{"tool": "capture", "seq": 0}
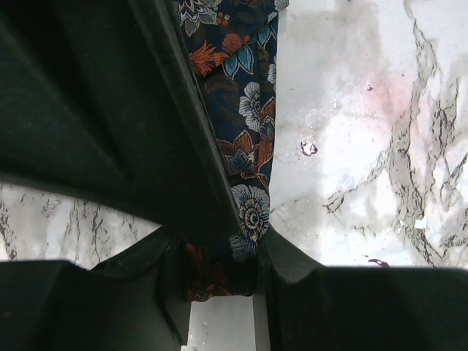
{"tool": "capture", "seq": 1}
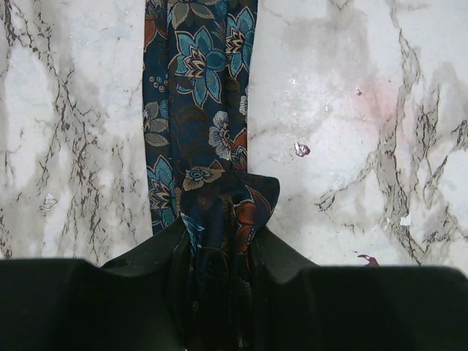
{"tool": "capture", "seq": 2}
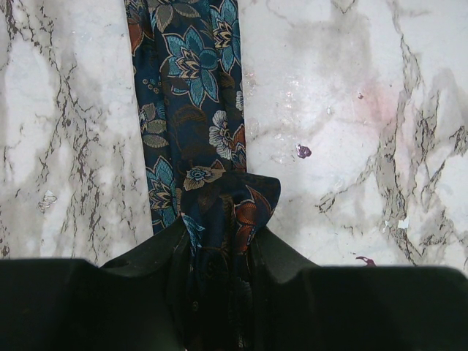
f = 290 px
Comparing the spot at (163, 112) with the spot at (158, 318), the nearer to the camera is the spot at (158, 318).
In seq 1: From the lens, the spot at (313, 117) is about 0.167 m away.
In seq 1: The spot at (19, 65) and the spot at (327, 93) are 0.171 m apart.
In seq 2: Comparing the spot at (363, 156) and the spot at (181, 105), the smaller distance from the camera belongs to the spot at (181, 105).
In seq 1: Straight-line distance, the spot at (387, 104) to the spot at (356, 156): 0.037 m.
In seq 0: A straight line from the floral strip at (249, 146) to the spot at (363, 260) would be 0.090 m long.
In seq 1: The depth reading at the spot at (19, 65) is 0.152 m.
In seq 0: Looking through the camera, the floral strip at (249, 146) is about 0.141 m away.
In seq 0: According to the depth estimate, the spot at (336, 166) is 0.159 m from the camera.
